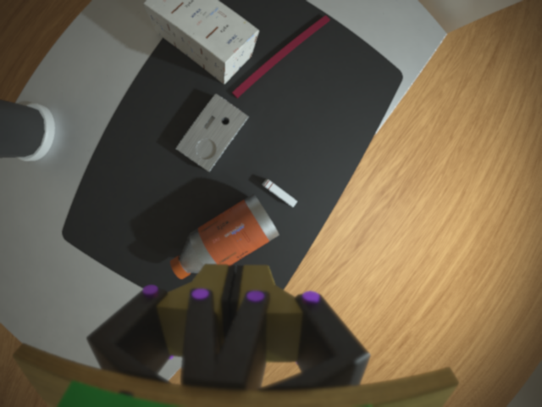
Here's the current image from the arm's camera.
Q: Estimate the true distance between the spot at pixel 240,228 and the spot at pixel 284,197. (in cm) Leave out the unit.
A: 8.8
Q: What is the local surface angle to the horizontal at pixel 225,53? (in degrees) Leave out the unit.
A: 1
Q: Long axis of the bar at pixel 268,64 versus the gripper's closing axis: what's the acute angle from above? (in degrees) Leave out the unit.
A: 46
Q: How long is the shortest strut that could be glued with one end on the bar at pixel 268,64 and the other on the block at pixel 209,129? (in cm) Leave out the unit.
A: 1.5
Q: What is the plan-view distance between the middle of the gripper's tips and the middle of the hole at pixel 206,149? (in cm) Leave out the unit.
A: 6.9
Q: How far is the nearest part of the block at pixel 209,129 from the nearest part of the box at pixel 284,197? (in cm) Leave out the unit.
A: 7.1
